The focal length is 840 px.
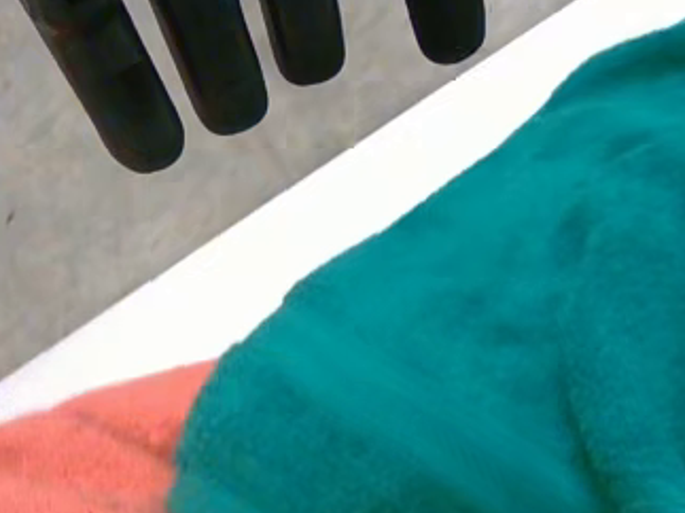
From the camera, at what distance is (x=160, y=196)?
2.269 feet

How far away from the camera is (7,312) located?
66.5 centimetres

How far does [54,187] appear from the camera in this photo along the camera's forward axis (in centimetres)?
66.0

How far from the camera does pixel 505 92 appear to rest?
0.65 metres

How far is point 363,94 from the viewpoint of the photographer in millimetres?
741

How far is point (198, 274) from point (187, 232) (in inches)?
2.89

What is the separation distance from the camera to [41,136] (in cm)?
65.1

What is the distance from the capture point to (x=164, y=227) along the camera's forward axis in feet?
2.29

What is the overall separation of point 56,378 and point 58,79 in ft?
0.73

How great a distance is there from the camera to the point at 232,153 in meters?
0.71

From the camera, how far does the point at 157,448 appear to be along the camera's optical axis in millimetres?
334

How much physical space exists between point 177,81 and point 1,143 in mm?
139

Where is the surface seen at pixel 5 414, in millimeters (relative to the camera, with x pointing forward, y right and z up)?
(605, -234, -111)

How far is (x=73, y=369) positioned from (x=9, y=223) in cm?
13.2

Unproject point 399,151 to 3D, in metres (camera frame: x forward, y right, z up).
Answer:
(0.656, 0.046, 0.083)

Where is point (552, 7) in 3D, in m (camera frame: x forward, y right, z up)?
(0.797, 0.205, 0.244)
